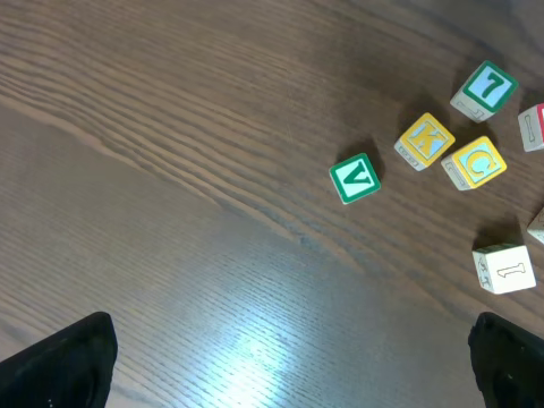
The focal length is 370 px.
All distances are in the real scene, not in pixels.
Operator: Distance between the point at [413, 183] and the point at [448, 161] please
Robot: They're about 3.3 cm apart.
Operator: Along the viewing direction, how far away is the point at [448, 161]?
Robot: Somewhere near 27.7 cm.
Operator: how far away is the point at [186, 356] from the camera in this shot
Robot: 32.7 cm from the camera.
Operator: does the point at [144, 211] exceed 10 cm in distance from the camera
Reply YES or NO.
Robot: YES.
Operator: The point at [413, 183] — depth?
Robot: It's roughly 29.9 cm from the lens.
